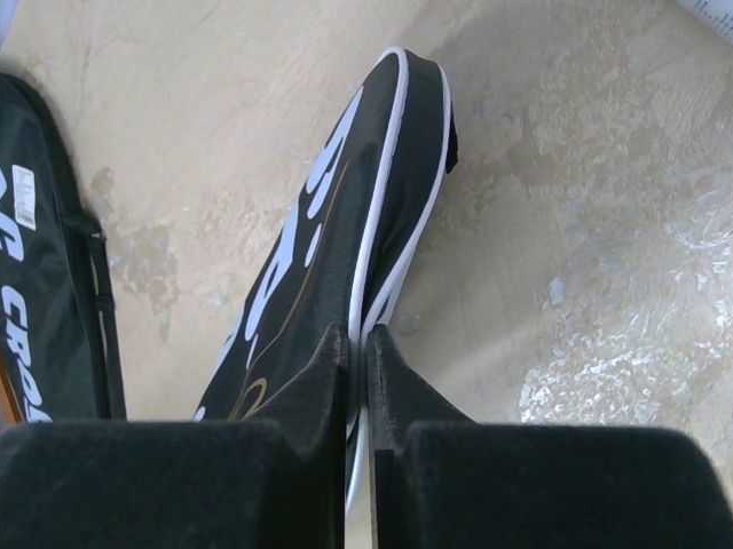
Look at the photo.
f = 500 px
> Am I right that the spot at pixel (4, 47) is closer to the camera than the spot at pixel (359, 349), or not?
No.
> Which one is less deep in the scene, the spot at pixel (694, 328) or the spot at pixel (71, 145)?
The spot at pixel (694, 328).
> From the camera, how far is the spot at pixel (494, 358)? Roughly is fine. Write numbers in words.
Thirty-three centimetres.
